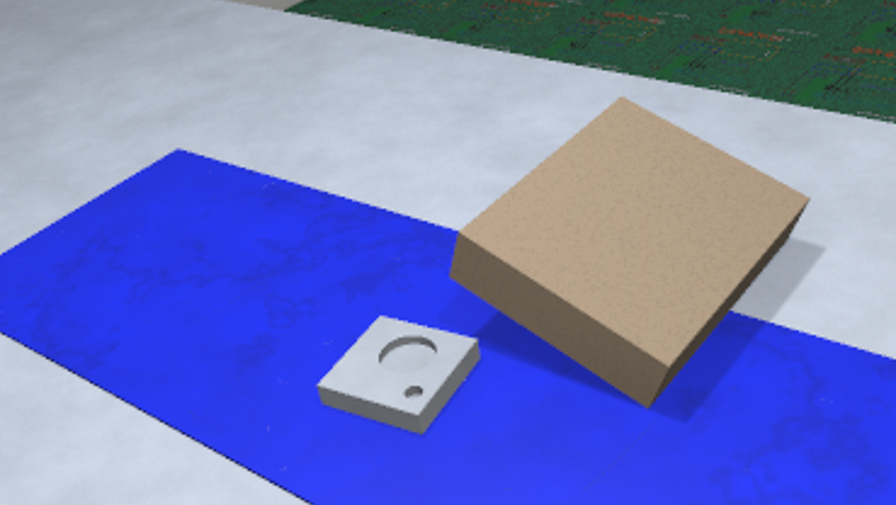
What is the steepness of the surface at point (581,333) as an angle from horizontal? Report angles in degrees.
around 90°
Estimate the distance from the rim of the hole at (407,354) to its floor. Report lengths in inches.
around 0.2 inches
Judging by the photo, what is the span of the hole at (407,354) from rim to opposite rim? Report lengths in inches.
around 1.2 inches
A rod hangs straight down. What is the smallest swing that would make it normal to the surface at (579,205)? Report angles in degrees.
around 20°
